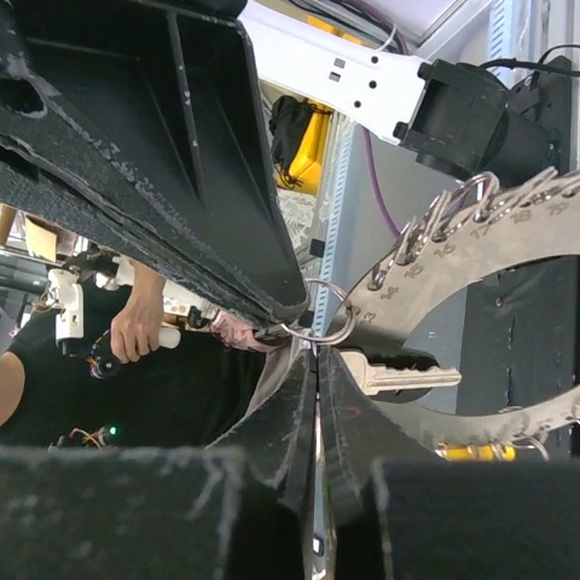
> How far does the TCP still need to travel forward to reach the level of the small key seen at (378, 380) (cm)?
0.6 centimeters.
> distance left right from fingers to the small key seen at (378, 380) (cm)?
Right: 1.9 centimeters.
